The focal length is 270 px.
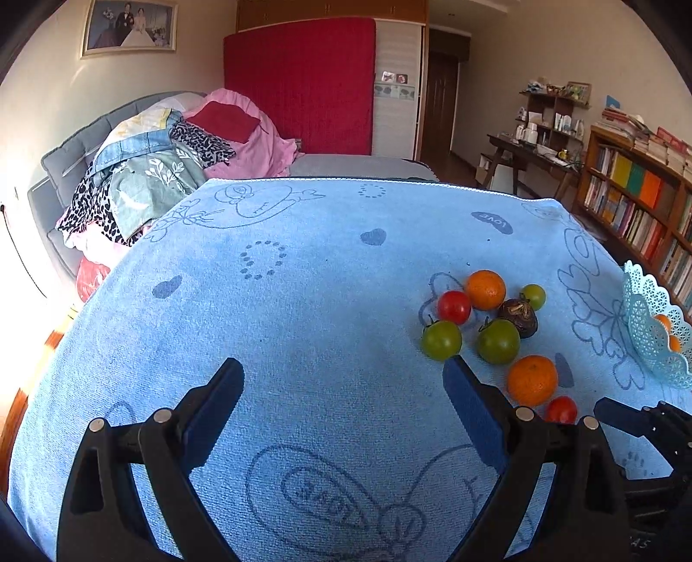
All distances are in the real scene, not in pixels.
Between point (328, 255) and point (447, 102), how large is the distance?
5.631 meters

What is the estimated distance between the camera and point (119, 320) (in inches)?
7.33

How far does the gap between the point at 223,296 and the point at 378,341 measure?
14.0 cm

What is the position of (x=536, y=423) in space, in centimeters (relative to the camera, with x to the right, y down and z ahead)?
(6.1, 4.4, 5.9)

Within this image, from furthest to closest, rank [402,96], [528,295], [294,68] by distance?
[402,96], [294,68], [528,295]

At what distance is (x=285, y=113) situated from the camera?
2490 mm

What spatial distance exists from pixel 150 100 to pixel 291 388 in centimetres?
221.2

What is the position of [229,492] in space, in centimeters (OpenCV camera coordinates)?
(-6.3, 11.4, 10.3)

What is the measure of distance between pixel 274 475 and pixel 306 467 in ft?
0.063

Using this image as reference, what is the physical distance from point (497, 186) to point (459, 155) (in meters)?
2.251

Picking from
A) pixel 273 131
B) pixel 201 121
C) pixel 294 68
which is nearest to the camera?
pixel 201 121

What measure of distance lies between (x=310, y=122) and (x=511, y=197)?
2.720 meters

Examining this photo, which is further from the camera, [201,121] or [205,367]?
[201,121]

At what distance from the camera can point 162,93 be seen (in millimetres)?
1325

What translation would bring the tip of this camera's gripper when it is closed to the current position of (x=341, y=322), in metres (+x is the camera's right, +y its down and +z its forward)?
(-0.001, -0.006, 0.077)

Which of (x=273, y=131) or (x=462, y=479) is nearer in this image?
(x=462, y=479)

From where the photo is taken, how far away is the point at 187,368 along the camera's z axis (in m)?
0.163

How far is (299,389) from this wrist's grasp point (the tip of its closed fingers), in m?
0.053

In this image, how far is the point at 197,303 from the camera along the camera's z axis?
8.36 inches

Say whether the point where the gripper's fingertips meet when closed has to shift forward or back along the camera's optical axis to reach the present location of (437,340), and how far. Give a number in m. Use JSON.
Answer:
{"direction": "forward", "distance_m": 0.042}

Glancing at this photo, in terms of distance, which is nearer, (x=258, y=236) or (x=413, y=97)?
(x=258, y=236)

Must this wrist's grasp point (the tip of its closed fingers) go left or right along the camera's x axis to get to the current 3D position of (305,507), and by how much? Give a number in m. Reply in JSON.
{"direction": "left", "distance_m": 0.020}

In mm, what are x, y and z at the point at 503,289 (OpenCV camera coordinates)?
(143, 3, 208)

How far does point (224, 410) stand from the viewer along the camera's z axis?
8.7cm

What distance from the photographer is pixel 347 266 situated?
264 millimetres

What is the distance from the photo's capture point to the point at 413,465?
125 mm

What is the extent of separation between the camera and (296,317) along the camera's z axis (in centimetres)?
20.8
